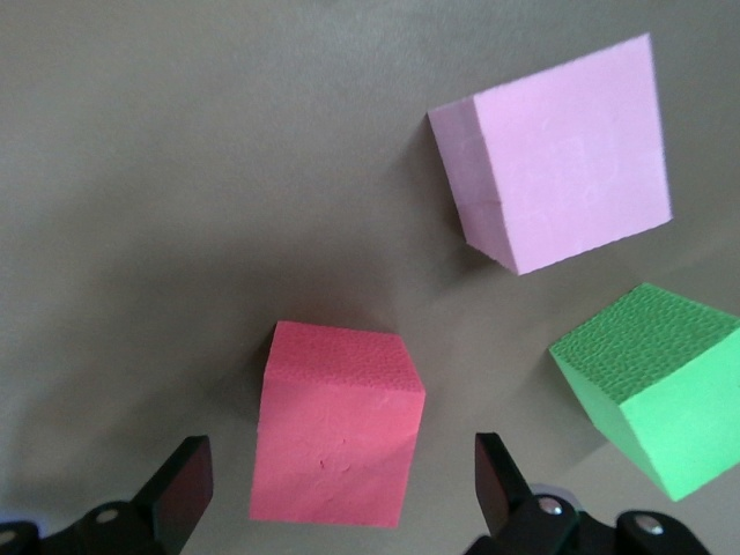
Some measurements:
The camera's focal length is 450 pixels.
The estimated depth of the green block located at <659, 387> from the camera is 176 mm.
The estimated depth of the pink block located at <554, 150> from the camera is 147 mm.
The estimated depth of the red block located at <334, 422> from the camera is 160 mm.
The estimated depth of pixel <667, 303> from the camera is 208 mm.
